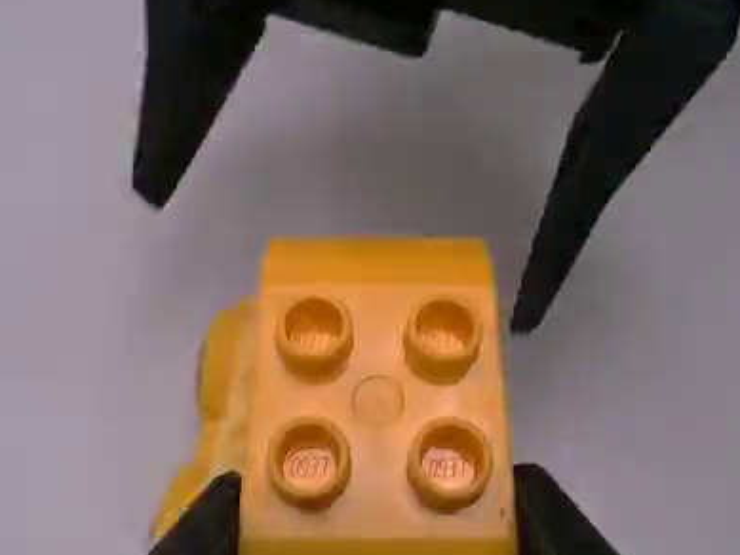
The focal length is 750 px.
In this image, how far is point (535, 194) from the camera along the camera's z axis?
0.272m

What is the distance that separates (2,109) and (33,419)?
0.149 meters

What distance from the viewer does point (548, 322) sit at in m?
0.239

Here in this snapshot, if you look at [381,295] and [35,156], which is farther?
[35,156]

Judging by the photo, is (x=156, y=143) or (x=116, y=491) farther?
(x=116, y=491)

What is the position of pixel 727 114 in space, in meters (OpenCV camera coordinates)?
(0.146, -0.066, 0.296)

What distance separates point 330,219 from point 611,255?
99 mm

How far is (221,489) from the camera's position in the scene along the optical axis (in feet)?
0.283

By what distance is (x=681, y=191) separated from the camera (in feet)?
0.893

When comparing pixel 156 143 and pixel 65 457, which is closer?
pixel 156 143

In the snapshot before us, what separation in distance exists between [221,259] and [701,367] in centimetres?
15.9

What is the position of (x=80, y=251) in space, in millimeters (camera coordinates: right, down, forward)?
(-101, -9, 261)

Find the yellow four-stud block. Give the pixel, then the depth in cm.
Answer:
[379, 394], 9.3 cm

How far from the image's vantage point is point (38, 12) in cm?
34.8

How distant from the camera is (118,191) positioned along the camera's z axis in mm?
278

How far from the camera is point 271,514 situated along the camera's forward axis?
8.5 cm

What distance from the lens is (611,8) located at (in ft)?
0.536

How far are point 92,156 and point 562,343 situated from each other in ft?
0.623
